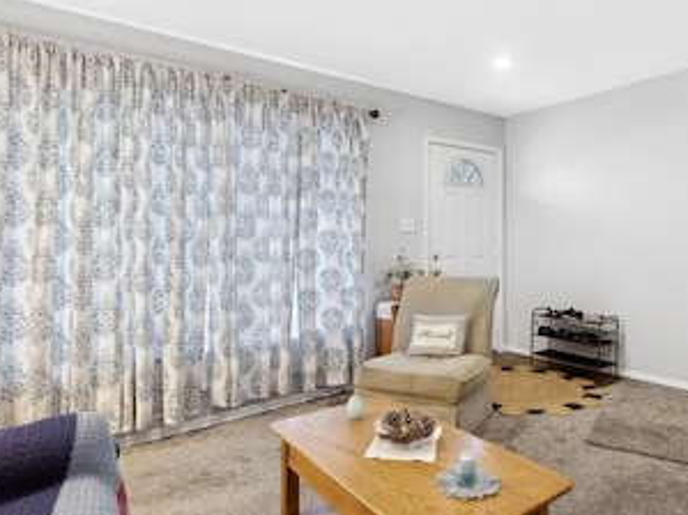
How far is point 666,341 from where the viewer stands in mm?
3463

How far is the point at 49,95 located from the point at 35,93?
0.19ft

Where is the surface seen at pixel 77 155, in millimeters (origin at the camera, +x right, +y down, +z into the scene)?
(-1355, -551, 2981)

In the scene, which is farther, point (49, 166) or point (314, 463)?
point (49, 166)

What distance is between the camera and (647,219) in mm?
3586

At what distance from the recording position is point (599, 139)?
12.9 ft

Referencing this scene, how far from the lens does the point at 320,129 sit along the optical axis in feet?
12.0

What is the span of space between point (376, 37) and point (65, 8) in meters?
1.68

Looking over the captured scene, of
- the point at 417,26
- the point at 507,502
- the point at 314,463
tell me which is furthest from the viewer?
the point at 417,26

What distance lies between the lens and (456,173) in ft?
15.0

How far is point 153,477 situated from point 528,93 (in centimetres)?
376

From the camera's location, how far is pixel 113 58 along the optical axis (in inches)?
120

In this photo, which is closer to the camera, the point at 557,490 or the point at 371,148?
the point at 557,490

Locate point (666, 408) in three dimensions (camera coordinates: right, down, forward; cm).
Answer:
(215, 100, 301)

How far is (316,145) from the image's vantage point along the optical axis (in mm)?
3654

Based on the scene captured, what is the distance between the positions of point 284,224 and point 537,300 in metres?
2.54

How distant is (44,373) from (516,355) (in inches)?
143

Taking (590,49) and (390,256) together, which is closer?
(590,49)

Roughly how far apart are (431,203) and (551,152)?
1227 mm

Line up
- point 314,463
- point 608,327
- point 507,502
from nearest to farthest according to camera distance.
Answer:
1. point 507,502
2. point 314,463
3. point 608,327

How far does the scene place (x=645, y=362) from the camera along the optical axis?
3.60 meters

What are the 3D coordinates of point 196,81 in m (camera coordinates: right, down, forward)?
(-0.83, -1.07, 3.26)

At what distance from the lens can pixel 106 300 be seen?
3.04m
